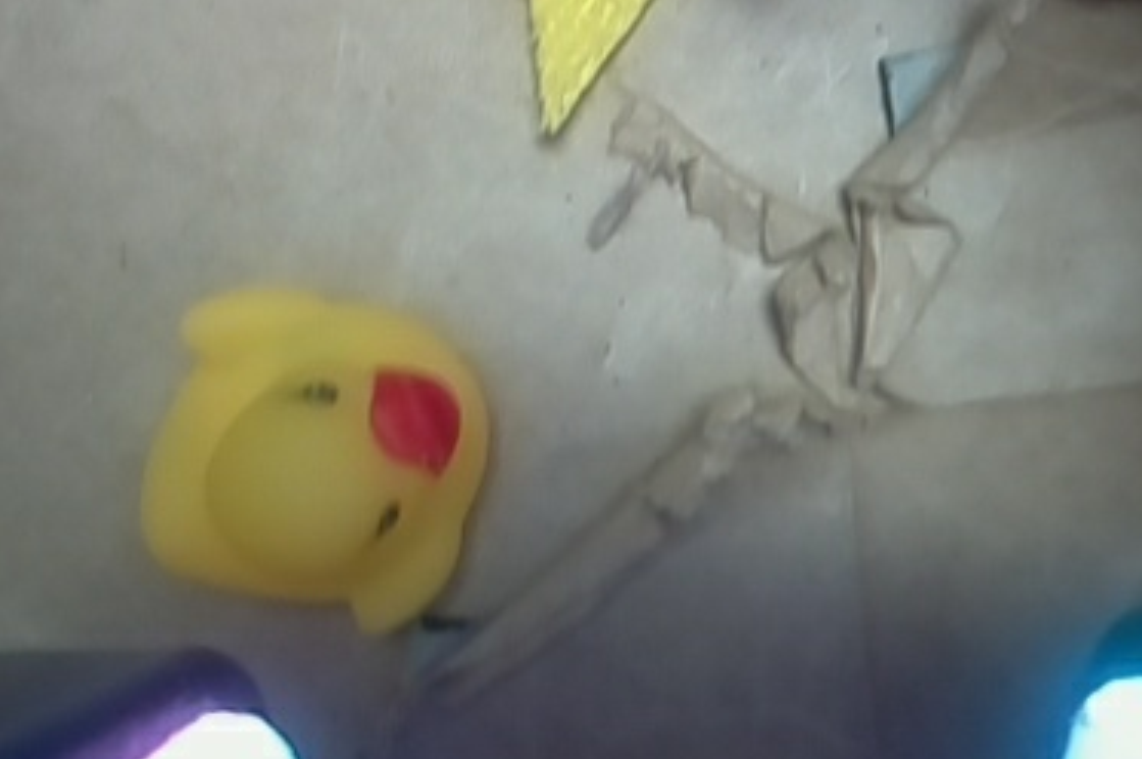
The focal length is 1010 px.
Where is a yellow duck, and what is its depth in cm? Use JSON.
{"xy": [323, 445], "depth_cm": 8.6}
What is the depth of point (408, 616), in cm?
10.5
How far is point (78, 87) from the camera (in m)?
0.10
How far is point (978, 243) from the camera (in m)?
0.11
